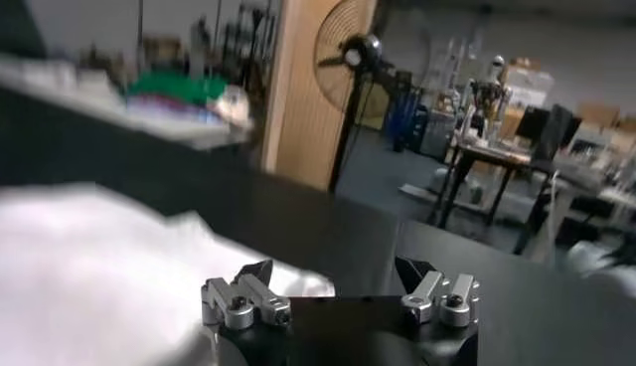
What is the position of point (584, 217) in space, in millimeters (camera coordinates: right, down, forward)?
(2527, 278, 3088)

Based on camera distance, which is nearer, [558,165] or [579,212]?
[558,165]

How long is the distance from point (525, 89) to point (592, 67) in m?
1.232

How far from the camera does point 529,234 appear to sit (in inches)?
80.61

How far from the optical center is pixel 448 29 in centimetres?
641.0

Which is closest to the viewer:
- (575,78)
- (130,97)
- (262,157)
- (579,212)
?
(130,97)

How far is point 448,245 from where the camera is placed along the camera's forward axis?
1.522 feet

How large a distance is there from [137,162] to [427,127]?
595.8cm

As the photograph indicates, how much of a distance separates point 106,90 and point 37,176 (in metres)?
0.717

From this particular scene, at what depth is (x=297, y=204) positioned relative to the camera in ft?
1.619

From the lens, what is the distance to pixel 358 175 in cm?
375.0

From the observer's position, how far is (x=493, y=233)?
295.6 cm

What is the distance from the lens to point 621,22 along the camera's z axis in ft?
17.979

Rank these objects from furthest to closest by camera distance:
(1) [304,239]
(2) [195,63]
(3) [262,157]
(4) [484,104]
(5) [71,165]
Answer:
(4) [484,104] > (2) [195,63] > (3) [262,157] > (5) [71,165] > (1) [304,239]

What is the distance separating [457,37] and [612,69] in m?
2.646

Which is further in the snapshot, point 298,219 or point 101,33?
point 101,33

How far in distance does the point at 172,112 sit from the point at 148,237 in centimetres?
69.1

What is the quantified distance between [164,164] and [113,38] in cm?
399.2

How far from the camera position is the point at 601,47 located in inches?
221.73

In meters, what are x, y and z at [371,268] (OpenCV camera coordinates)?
(0.057, 0.089, 0.366)

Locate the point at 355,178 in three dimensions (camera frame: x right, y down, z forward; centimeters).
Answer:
(39.1, -10.7, 363.3)

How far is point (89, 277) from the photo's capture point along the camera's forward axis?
0.760ft

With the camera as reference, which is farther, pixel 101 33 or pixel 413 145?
pixel 413 145
